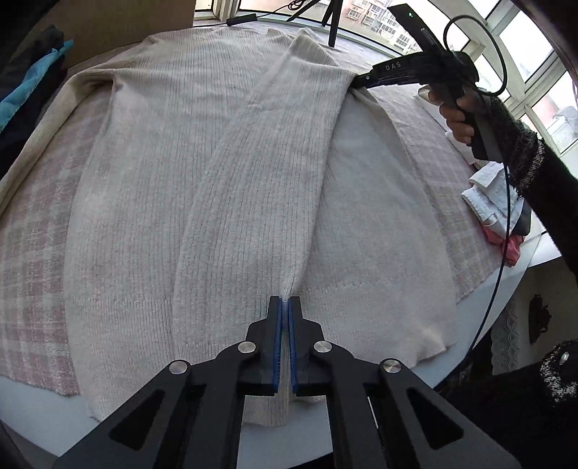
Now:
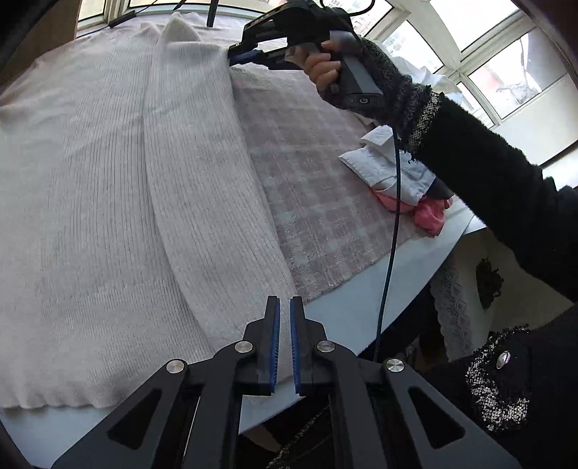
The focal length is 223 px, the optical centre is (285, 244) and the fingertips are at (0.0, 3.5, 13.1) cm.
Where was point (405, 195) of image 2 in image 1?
[500, 230]
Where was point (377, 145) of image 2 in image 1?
[483, 186]
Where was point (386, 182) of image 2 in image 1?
[491, 218]
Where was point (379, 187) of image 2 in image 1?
[487, 223]
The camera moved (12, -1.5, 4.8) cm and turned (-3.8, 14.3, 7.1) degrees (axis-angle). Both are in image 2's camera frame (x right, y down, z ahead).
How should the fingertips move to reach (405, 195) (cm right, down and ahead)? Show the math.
Same point in image 1: (500, 230)
Lens distortion: too large to triangulate
Estimated depth ≈ 25.9 cm
Right of the camera ≈ 15.8 cm
Down from the camera ≈ -6.5 cm
From the fingertips = (right, down, depth) - fingertips = (15.8, -6.5, 25.9) - (0.0, 3.5, 13.1) = (15.8, -10.0, 12.8) cm
Between the fingers? no
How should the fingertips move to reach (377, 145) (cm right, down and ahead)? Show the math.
Same point in image 1: (483, 186)
Lens distortion: too large to triangulate
Estimated depth ≈ 27.4 cm
Right of the camera ≈ 13.0 cm
Down from the camera ≈ -14.1 cm
From the fingertips = (right, down, depth) - fingertips = (13.0, -14.1, 27.4) - (0.0, 3.5, 13.1) = (13.0, -17.6, 14.3) cm
Between the fingers? no
